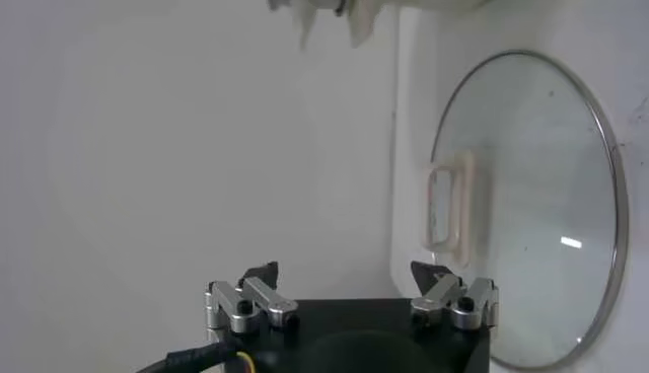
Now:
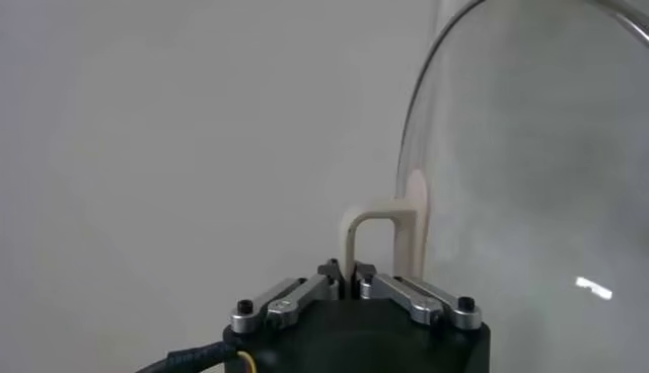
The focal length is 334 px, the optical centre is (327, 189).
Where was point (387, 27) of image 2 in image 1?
[359, 71]
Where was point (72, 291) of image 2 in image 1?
[95, 299]
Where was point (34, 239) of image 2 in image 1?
[64, 253]
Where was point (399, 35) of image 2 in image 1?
[368, 77]
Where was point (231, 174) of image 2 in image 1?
[236, 190]
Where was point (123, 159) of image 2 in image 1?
[145, 181]
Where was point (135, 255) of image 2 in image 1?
[153, 264]
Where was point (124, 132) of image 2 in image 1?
[147, 158]
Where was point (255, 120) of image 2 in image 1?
[256, 145]
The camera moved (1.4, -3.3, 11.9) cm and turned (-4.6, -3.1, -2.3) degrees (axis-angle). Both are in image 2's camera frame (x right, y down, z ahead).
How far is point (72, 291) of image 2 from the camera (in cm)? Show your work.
In image 1: (95, 299)
Lens distortion: small
With the camera's turn undone = (95, 299) rotated by (4.6, 3.1, 2.3) degrees = (122, 258)
Parallax in x = 122 - 72 = 50 px
Pixels from centre = 122 - 327 = -205 px
Depth = (focal length * move right - pixels from centre * move ahead) / parallax = (334 * 1.4 - (-205) * 11.9) / 50 = (467.6 - (-2439.5)) / 50 = 2907.1 / 50 = 58.1 cm
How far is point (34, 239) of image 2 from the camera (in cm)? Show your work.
In image 1: (64, 253)
Lens distortion: small
With the camera's turn undone = (64, 253) rotated by (4.6, 3.1, 2.3) degrees = (93, 214)
Parallax in x = 93 - 34 = 59 px
Pixels from centre = 93 - 327 = -234 px
Depth = (focal length * move right - pixels from centre * move ahead) / parallax = (334 * 1.4 - (-234) * 11.9) / 59 = (467.6 - (-2784.6)) / 59 = 3252.2 / 59 = 55.1 cm
